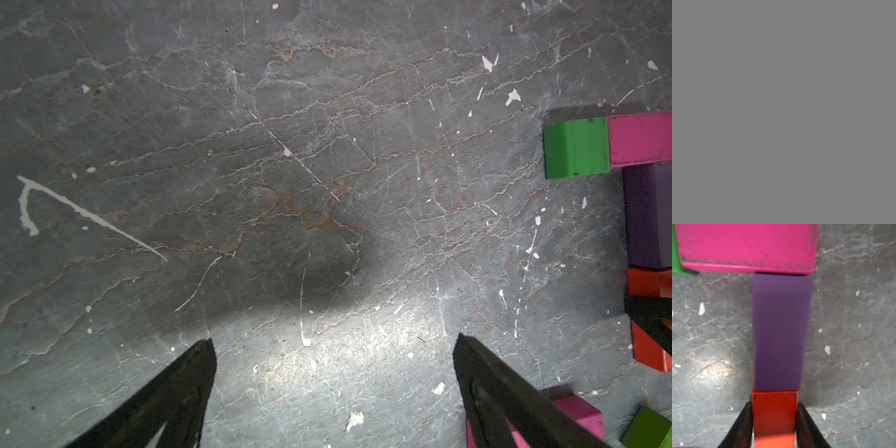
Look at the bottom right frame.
teleop check: sideways distance from claw to the red stem block near (774,416) in centimetres? Count left as positive.
+0.2
How far do the arm's fingertips sit from the magenta-pink bar block near (747,245) in centimetres?
9.7
